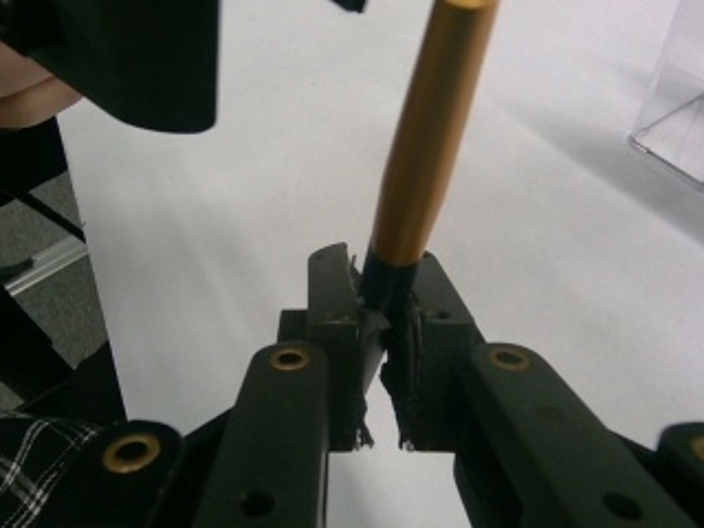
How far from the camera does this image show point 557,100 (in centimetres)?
27.1

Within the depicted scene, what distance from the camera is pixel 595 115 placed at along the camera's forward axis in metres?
0.260

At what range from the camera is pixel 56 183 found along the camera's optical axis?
51.26 inches

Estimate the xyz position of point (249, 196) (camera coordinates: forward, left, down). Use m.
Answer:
(0.275, 0.060, -0.039)

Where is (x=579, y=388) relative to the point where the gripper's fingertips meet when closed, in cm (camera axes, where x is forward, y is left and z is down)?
(7.4, -8.4, 4.1)

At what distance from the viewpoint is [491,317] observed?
208 millimetres

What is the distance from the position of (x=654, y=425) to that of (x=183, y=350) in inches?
7.74

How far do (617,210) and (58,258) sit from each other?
4.253 feet

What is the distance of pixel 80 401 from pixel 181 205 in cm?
17.1

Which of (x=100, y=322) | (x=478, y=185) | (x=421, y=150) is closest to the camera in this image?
(x=421, y=150)

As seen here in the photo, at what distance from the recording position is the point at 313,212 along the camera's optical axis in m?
0.260

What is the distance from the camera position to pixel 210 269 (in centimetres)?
25.2

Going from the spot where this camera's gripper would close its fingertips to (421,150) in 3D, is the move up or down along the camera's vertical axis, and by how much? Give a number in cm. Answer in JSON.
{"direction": "up", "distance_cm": 2.2}

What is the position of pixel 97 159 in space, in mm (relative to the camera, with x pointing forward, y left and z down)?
(320, 177, -73)

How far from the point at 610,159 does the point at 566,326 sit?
9.6 centimetres

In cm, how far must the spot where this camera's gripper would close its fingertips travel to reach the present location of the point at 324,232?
14.1

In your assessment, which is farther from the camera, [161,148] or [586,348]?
[161,148]

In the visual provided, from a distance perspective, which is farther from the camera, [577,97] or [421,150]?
[577,97]

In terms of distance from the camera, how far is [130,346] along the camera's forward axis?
236 millimetres

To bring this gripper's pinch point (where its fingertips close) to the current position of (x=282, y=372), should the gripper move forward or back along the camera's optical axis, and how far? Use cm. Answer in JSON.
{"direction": "back", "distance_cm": 4.5}

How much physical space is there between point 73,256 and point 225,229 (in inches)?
44.05

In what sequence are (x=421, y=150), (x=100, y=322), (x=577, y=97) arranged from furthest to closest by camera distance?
1. (x=100, y=322)
2. (x=577, y=97)
3. (x=421, y=150)

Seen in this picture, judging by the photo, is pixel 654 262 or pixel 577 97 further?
pixel 577 97

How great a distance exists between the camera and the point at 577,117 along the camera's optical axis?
261 millimetres

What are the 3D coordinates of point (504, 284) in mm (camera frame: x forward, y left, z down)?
(216, -67, 9)

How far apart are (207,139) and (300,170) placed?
77mm

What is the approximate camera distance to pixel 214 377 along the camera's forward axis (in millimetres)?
217
